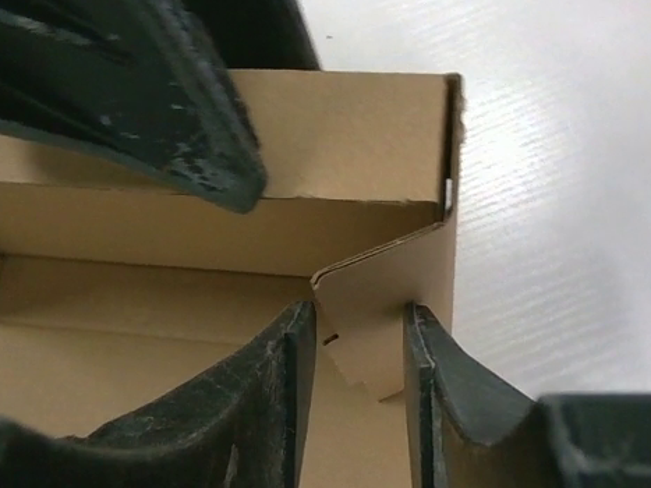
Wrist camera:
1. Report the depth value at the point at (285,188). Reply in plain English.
121 mm from the camera.
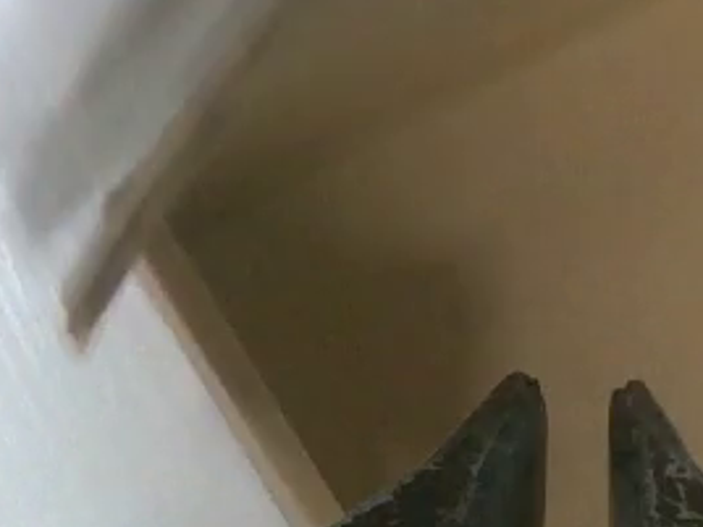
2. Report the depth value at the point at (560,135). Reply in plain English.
222 mm from the camera.
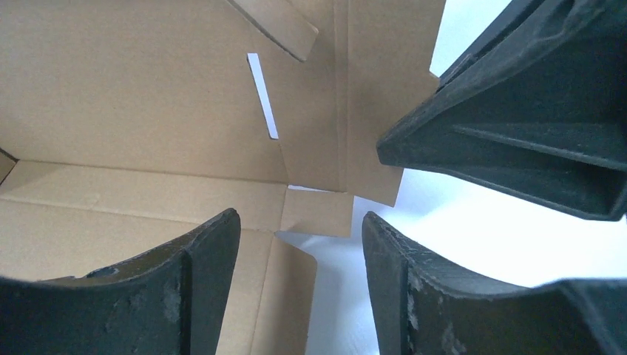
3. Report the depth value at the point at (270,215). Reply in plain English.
214 mm from the camera.
